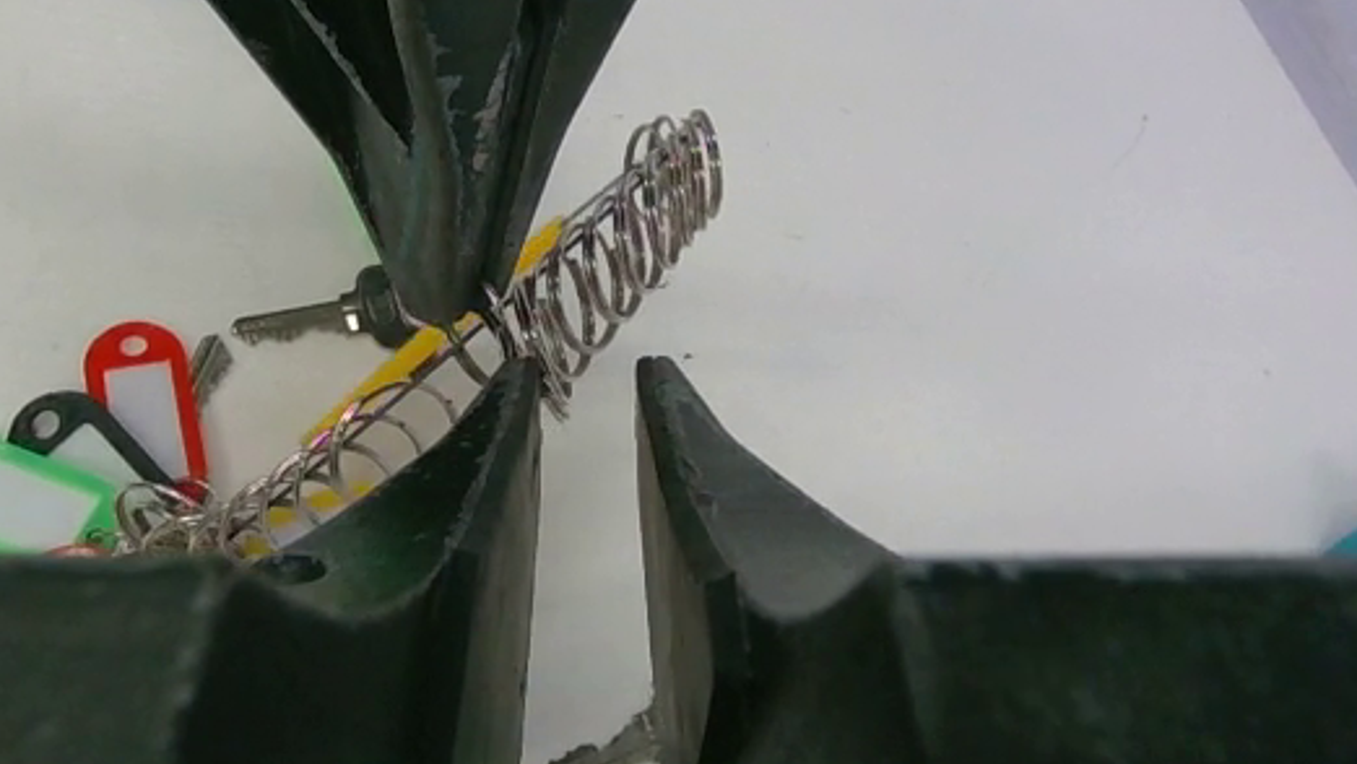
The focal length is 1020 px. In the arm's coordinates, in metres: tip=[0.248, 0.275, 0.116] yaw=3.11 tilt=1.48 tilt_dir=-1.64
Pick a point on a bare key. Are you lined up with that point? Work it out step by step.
Bare key: at (604, 760)
Spot straight below the gripper: (400, 576)
Gap right in the image ~ 0.050 m
Gap up in the image ~ -0.036 m
Image right, in the arm's axes = (cos(yaw), sin(yaw)) = (cos(3.11), sin(3.11)) = (-1.000, 0.032)
Image up, in the arm's axes = (-sin(yaw), cos(yaw)) = (-0.032, -1.000)
Move = gap right * image right + gap up * image up = 0.050 * (-1.000, 0.032) + (-0.036) * (-0.032, -1.000) = (-0.049, 0.038) m
New position = tip + move = (0.248, 0.275) + (-0.049, 0.038) = (0.199, 0.313) m
Length of the move = sqrt((-0.049)**2 + 0.038**2) = 0.062 m
Lined up (within 0.02 m)? 0.062 >= 0.02, so no
